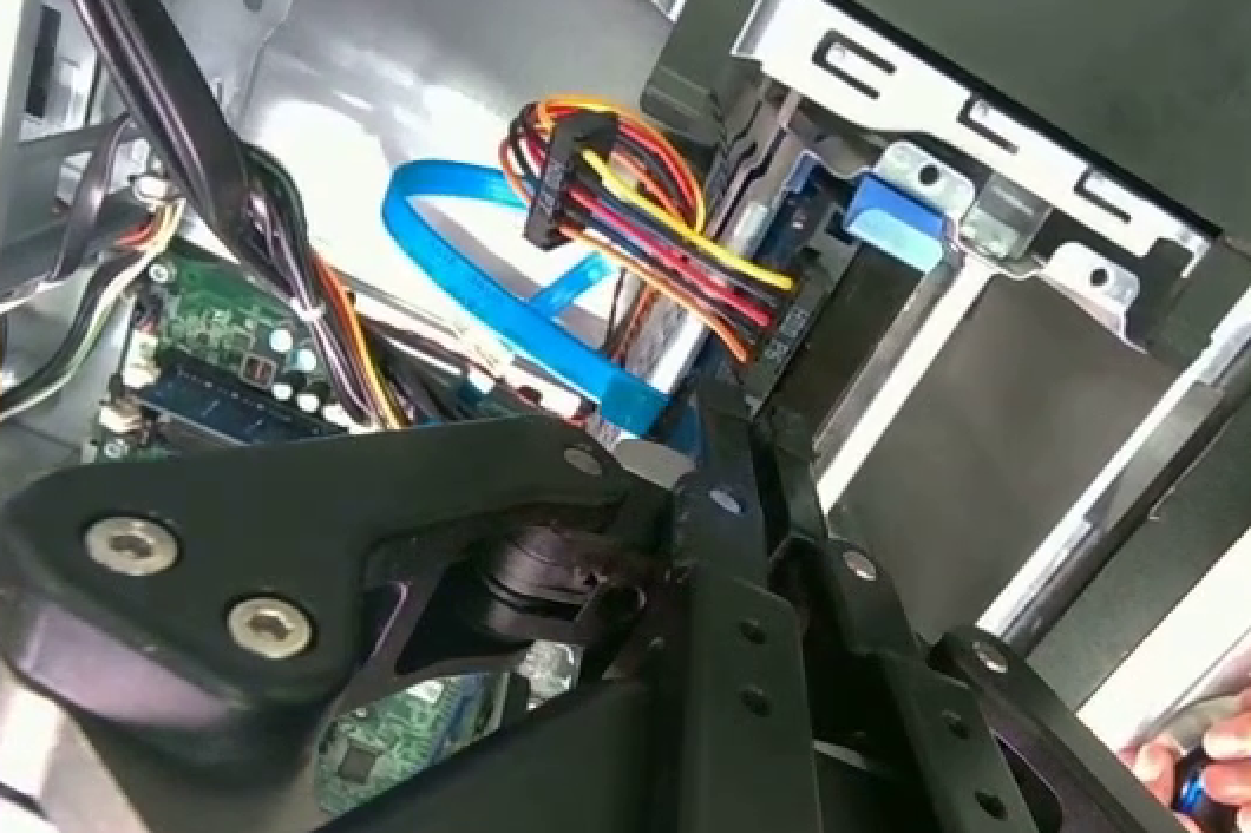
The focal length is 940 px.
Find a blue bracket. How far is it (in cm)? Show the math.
Position in the image: (891, 215)
Endpoints: (851, 201), (946, 248)
Size in the image = sqrt((946 - 851)^2 + (248 - 201)^2) = 106 px
True size ≈ 1.8 cm
Distance from the camera = focal length * true size / size in the image = 940 * 1.8 / 106 = 16.0 cm
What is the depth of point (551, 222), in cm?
17.1
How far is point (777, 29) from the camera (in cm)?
13.5
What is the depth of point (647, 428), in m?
0.16
